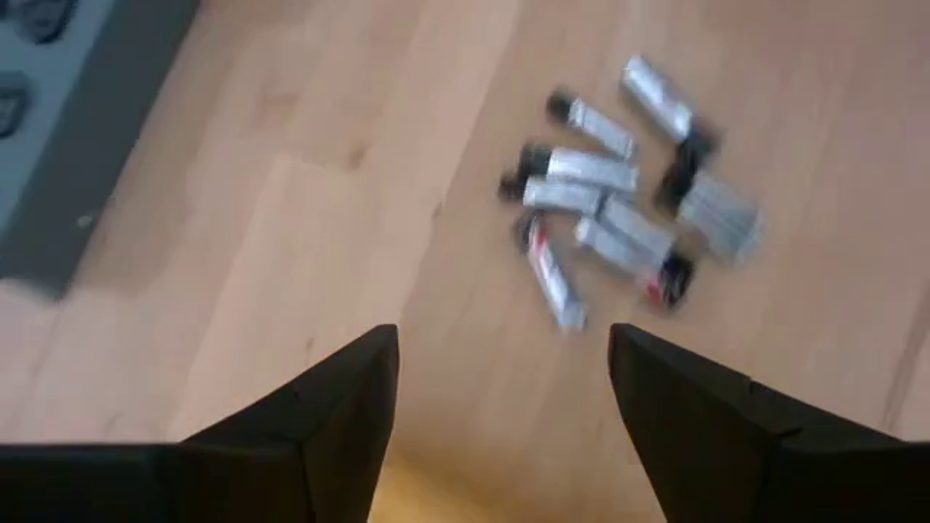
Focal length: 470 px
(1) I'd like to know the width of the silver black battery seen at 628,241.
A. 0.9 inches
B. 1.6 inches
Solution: A.
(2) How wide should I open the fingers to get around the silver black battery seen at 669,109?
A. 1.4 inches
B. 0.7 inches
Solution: B.
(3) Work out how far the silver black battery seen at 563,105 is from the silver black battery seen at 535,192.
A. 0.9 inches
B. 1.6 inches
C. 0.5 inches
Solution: B.
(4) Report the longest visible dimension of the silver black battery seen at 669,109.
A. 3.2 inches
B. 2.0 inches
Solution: B.
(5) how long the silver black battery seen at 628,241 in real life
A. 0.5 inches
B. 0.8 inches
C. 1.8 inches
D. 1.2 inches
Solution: C.
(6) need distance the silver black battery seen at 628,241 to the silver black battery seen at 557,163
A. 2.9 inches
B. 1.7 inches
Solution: B.
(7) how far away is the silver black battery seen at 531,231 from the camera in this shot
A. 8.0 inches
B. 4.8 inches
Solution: A.
